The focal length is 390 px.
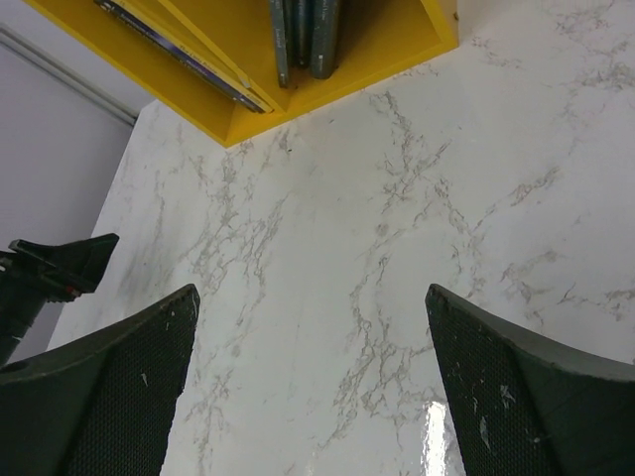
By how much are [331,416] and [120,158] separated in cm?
86.1

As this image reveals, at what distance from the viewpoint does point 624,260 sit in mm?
229

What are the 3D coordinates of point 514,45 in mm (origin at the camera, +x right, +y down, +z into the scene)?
(174, -170, 336)

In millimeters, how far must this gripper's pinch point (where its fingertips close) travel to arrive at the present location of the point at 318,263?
227

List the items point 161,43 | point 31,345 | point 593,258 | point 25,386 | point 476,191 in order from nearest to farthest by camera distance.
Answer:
point 25,386
point 593,258
point 476,191
point 161,43
point 31,345

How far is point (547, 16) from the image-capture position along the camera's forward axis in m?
0.327

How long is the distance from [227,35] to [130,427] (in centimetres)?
43.0

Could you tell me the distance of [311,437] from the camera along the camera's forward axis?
0.308m

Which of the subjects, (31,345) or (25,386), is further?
(31,345)

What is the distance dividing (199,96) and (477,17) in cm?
35.8

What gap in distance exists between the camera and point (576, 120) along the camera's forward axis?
0.913 ft

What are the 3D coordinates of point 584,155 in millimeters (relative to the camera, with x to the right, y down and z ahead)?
(186, -58, 265)

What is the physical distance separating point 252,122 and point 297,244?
0.224 meters

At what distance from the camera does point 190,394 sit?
413 mm

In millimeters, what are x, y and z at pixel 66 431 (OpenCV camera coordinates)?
(-46, 36, 71)

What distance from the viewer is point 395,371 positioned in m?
0.287

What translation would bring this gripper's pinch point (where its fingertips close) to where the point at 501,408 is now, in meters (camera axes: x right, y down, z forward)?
(0.045, 0.019, -0.059)

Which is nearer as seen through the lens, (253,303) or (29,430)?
(29,430)

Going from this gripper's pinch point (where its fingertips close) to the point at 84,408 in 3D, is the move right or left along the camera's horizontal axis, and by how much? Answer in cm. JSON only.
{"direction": "left", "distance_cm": 4.4}

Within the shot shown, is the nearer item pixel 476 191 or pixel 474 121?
pixel 476 191

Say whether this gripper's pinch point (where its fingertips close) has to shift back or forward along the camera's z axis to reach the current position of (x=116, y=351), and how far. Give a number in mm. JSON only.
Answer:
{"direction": "back", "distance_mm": 61}

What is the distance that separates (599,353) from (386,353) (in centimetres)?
13.5

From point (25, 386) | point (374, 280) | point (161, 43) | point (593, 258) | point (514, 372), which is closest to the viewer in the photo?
point (25, 386)

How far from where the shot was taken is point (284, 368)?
13.84 inches

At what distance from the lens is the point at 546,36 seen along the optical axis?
321mm

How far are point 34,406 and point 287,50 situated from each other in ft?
1.380

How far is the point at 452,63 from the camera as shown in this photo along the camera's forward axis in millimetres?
370
